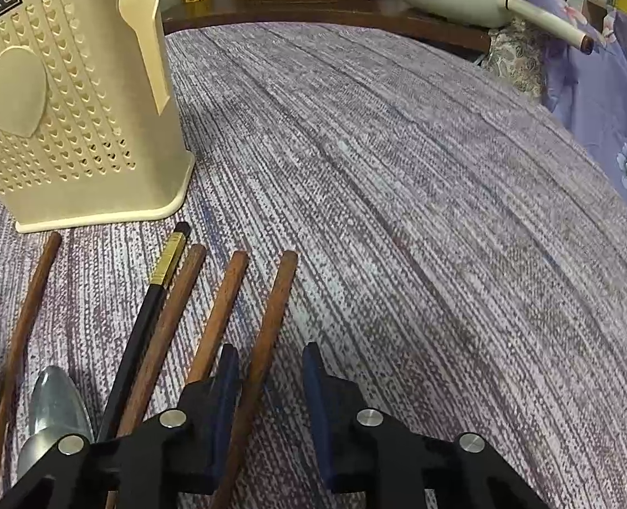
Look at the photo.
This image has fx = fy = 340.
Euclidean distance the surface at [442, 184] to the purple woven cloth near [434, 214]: 3 cm
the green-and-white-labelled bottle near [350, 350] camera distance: not in view
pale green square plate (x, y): not in view
